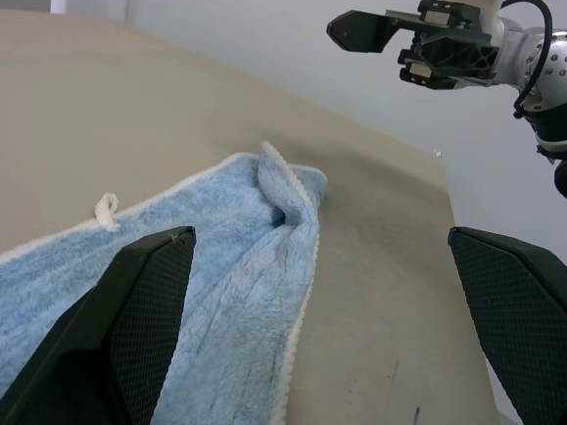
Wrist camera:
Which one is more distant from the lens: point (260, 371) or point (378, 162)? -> Point (378, 162)
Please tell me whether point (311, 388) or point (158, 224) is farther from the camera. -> Point (158, 224)
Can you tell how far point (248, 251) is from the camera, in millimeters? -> 261 mm
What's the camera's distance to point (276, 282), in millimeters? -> 246 mm
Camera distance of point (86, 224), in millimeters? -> 232 mm
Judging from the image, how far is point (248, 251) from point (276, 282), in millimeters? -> 31 mm
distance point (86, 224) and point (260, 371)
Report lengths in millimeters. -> 136 mm
